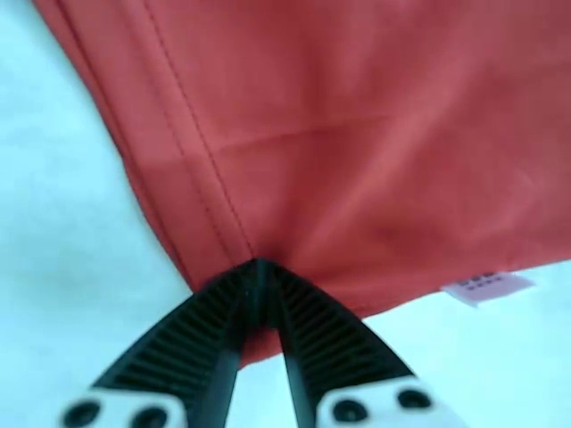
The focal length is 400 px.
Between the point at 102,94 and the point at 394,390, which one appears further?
the point at 102,94

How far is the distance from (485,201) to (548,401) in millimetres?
72

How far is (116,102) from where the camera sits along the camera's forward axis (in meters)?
0.108

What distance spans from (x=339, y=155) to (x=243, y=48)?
0.042 meters

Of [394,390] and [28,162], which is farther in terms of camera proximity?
[28,162]

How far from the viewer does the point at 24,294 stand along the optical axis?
13.0cm

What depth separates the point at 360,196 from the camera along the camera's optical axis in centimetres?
13.0

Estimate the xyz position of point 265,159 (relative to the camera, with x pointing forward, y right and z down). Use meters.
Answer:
(0.123, -0.006, -0.017)

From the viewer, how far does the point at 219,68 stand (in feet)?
0.367

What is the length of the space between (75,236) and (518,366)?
0.149 meters

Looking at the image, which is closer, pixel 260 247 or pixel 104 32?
pixel 104 32

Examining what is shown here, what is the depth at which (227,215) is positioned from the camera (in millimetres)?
122

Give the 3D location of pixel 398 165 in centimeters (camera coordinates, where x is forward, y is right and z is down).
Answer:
(13.1, 3.7, -1.6)

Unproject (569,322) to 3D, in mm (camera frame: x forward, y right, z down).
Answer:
(132, 93, 36)

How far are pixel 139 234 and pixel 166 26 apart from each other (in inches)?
2.32

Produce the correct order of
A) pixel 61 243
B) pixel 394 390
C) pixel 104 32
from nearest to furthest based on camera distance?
pixel 394 390
pixel 104 32
pixel 61 243

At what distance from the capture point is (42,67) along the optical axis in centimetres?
10.8

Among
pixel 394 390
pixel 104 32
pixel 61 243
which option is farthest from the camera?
pixel 61 243

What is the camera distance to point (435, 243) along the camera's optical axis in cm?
14.2

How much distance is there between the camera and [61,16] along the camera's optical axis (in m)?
0.104

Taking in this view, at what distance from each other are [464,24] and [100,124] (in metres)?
0.112

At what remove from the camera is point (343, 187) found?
12.8cm

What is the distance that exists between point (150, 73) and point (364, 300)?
97mm
